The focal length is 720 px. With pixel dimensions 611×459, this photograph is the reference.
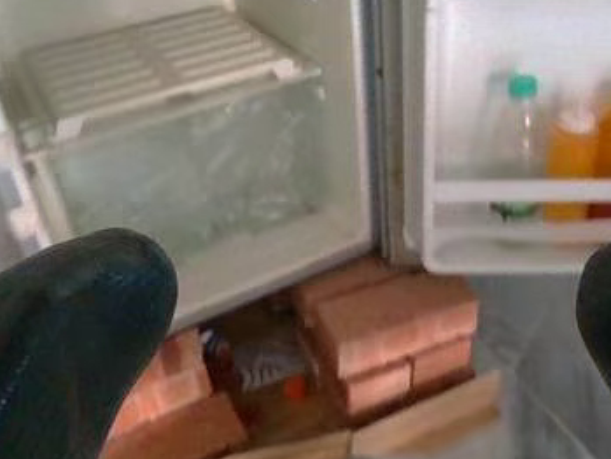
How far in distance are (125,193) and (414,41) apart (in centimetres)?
38.6

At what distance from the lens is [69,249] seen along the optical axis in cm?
8.5

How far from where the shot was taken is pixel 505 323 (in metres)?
1.109

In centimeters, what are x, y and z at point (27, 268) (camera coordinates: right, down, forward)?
(-3.0, 0.4, 7.8)

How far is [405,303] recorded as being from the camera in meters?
0.906

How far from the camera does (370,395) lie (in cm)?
90.2

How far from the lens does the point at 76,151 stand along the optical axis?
2.573 ft

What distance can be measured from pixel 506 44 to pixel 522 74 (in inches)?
1.46

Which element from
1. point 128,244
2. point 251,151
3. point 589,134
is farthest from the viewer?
point 251,151

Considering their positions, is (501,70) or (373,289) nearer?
(501,70)

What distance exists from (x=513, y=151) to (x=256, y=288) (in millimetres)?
348

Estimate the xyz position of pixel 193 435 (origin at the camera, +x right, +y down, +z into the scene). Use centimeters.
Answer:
(-14.1, 25.9, 89.8)

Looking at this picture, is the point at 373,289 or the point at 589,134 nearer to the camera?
the point at 589,134

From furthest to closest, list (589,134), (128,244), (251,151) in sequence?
1. (251,151)
2. (589,134)
3. (128,244)

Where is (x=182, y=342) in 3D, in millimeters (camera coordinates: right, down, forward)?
(-151, 140, 882)

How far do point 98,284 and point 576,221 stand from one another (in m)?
0.773

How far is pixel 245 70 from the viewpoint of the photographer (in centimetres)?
83.0

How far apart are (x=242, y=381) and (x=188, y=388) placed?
0.128 metres

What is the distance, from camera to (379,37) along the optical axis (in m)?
0.754

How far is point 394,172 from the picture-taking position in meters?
0.830

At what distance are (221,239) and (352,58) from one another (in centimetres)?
30.4

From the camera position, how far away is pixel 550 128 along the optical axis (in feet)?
2.496
